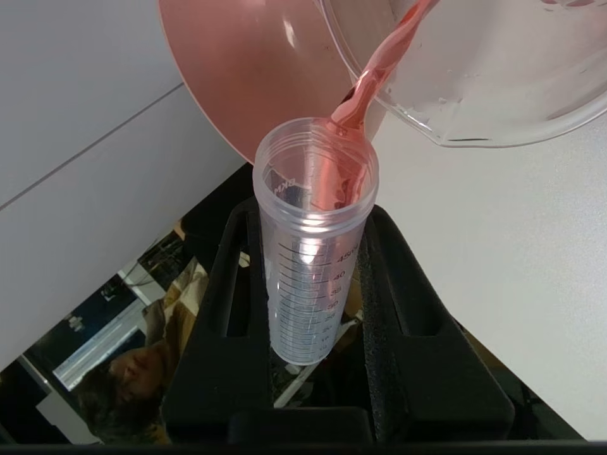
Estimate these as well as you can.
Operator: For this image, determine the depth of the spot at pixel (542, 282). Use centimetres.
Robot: 29.1cm
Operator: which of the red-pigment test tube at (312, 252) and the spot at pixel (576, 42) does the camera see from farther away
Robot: the spot at pixel (576, 42)
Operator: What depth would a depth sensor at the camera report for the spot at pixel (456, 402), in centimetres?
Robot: 6.8cm
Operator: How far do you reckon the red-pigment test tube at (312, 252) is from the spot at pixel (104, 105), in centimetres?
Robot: 31.9cm
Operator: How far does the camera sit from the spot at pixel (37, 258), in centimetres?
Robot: 43.8cm
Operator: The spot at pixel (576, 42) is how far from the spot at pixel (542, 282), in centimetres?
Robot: 16.7cm
